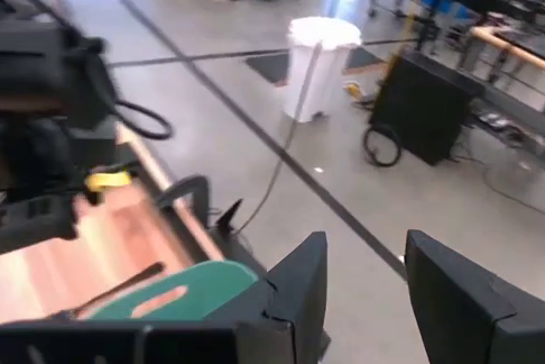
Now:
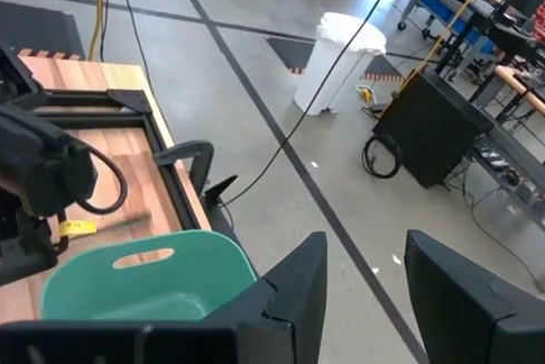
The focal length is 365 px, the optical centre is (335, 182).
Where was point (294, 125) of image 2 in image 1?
[288, 136]
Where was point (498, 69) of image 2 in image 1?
[475, 30]
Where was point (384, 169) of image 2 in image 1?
[387, 157]
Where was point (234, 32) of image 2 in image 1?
[212, 61]
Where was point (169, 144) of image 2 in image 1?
[165, 186]
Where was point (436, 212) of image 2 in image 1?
[449, 187]
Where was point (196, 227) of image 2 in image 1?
[207, 260]
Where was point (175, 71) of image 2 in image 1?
[163, 114]
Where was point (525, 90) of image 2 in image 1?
[507, 44]
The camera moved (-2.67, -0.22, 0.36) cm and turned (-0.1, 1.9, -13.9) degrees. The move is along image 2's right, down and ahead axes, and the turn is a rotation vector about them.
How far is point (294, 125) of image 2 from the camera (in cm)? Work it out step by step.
Same point in image 1: (288, 136)
Lens distortion: small
Corrected for the turn = (288, 136) rotated by (0.1, -1.9, 13.9) degrees = (288, 124)
Shift in x = 288 - 294 = -6 px, too small to triangulate
Depth by eye ≈ 233.4 cm
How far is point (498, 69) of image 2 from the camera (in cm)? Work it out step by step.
Same point in image 1: (475, 30)
Lens distortion: small
Corrected for the turn = (475, 30) rotated by (0.1, -1.9, 13.9) degrees = (493, 67)
Shift in x = 493 - 498 = -5 px, too small to triangulate
Depth by eye ≈ 223.9 cm
